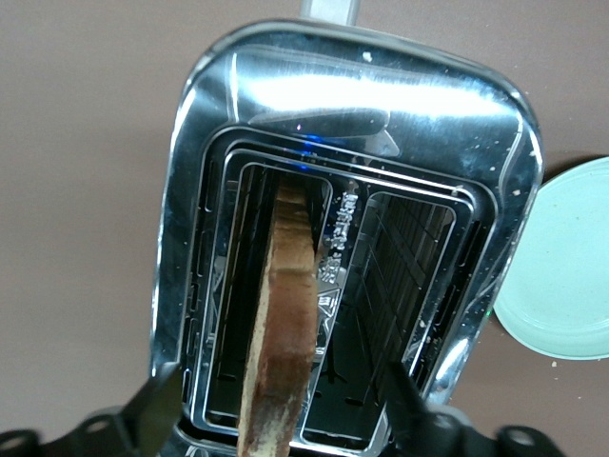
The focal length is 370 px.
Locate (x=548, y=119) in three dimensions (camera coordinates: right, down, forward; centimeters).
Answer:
(20.3, -9.5, 30.8)

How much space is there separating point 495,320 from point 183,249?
1.109 ft

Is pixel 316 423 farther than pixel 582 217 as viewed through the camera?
No

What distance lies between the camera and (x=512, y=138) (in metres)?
0.14

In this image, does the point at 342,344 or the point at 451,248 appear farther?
the point at 342,344

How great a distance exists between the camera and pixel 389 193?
5.80 inches

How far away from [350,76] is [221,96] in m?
0.05

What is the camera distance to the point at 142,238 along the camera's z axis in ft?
1.17

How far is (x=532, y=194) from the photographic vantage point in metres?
0.15

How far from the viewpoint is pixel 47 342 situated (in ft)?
1.31

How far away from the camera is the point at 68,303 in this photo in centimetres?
38.3

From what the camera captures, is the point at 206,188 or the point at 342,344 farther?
the point at 342,344

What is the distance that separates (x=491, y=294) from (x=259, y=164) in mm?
115

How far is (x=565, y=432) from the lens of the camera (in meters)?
0.42

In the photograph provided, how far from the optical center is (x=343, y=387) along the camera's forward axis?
229mm

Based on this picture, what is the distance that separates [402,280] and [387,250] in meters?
0.05

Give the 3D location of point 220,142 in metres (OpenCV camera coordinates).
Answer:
(-0.033, -0.035, 0.141)

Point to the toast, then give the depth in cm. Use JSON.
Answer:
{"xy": [283, 324], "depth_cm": 12.5}
